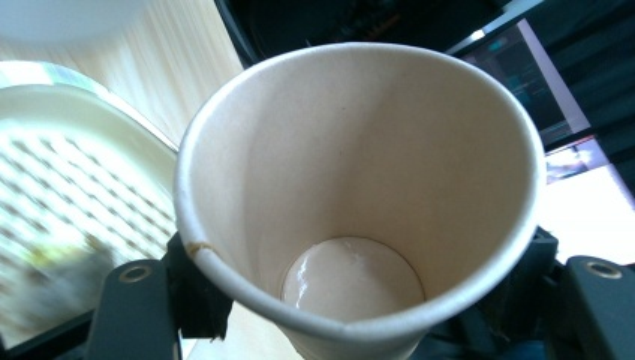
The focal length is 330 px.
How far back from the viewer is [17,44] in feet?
0.855

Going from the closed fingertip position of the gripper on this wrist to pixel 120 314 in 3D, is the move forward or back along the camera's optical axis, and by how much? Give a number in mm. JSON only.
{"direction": "back", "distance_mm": 58}

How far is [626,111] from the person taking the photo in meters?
1.604

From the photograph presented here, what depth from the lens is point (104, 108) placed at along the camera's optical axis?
0.180 m

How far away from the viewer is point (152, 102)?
37.0 cm

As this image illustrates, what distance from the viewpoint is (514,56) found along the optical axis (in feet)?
5.528

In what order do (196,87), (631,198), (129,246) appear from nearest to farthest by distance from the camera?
(129,246), (196,87), (631,198)

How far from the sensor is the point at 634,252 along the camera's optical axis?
4.928 feet

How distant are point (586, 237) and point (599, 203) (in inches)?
7.08

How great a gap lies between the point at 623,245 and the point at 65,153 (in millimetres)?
2095

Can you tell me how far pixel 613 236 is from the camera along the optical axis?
1535 mm

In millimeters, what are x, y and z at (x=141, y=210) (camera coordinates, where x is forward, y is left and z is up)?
(196, 106, -19)

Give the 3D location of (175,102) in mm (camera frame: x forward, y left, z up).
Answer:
(396, 172, 94)

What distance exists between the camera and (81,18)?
0.894ft

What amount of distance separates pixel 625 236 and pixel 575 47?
0.970 m

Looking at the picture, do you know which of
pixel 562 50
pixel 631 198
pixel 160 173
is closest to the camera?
pixel 160 173

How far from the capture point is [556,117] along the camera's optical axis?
5.352 ft

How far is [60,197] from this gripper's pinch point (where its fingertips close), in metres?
0.153

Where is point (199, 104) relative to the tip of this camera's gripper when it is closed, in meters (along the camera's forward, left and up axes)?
(0.315, 0.163, 0.106)

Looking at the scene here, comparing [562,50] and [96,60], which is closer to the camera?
[96,60]

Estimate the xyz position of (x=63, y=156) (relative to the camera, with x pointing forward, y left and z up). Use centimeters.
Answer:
(17.7, 13.9, 1.3)

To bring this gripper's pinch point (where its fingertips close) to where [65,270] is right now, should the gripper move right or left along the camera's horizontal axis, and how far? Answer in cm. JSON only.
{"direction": "left", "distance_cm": 13.0}

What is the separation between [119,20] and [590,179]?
1.964 m

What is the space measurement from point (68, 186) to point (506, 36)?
2.038 m

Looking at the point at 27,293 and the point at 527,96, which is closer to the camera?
the point at 27,293

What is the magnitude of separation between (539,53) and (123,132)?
2.066 m

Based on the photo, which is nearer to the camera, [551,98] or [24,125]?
[24,125]
